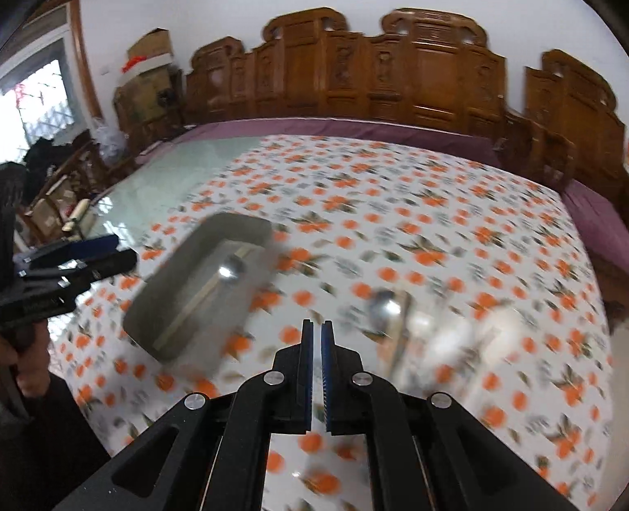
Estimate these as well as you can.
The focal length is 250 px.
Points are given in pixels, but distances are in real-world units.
[request] What distance is there between point x=328, y=177 and point x=414, y=59? Roughly is fine.
[reply] ~97 centimeters
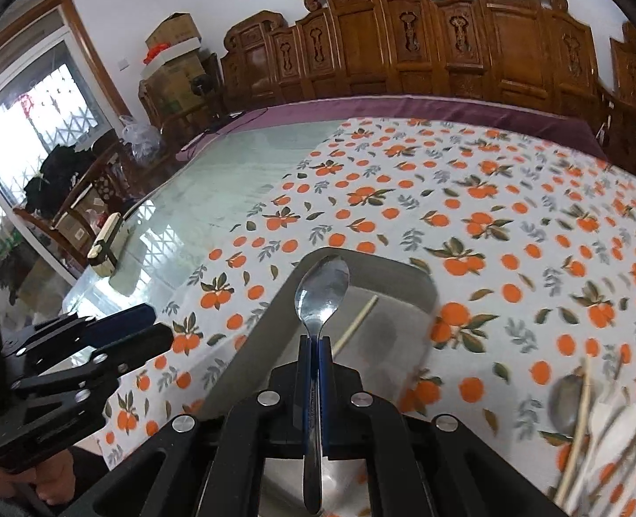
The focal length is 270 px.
[request] What distance is there between point x=166, y=333 and point x=401, y=219? Roughly is fine.
[reply] ~28 centimeters
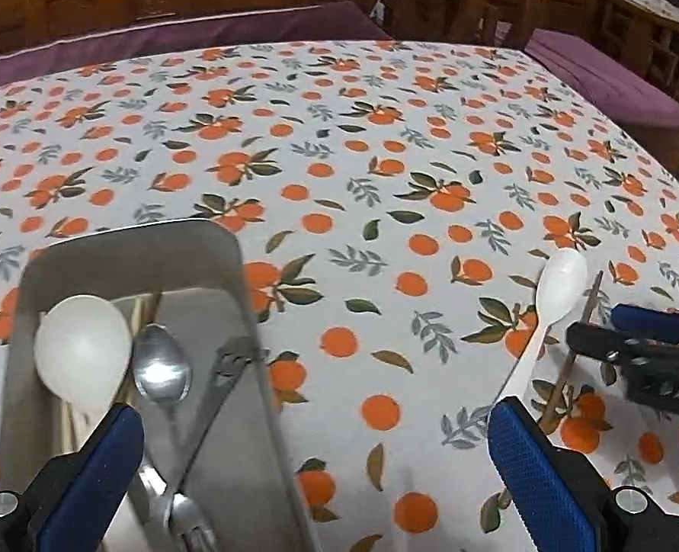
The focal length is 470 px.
[request] What distance is there between point x=283, y=150 and point x=344, y=187? Roughly is fine.
[reply] ~7 centimeters
